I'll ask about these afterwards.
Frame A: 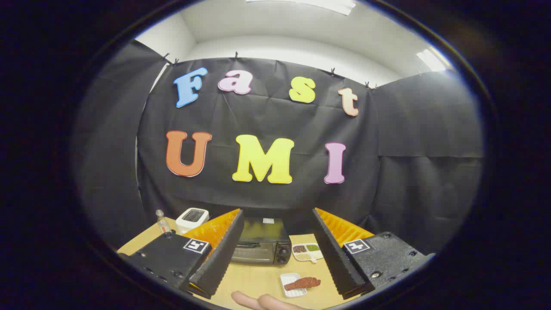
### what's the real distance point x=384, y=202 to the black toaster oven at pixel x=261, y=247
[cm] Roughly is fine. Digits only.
95

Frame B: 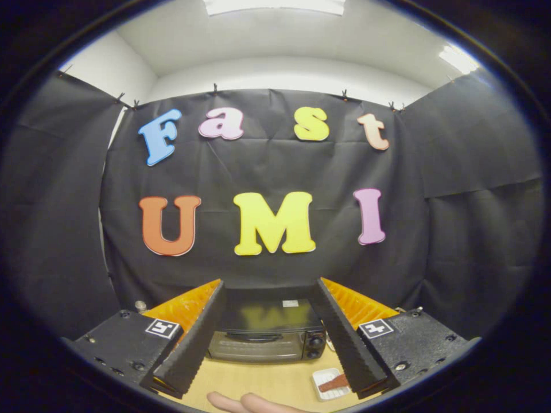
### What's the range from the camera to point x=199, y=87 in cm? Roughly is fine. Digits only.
88

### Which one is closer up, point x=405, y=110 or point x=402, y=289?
point x=402, y=289

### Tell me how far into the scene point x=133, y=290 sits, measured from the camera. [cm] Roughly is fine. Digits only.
63

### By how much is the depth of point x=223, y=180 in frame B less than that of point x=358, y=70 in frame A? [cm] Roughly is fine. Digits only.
25

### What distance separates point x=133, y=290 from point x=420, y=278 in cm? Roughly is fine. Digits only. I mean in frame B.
159

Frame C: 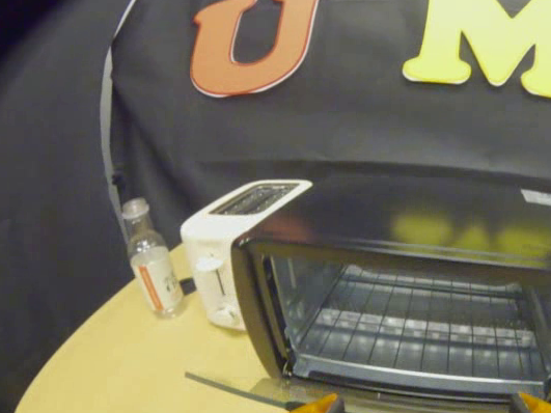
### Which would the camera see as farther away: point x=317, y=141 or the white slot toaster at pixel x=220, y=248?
point x=317, y=141

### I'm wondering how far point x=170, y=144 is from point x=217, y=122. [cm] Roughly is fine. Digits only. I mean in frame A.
35

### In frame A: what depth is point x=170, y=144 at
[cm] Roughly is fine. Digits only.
66

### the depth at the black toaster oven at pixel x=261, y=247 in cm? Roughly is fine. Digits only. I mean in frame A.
37

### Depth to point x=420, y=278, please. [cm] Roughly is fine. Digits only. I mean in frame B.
75

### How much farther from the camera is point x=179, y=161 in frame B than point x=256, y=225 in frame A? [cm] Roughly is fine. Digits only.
27

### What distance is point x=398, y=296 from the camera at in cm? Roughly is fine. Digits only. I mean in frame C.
37

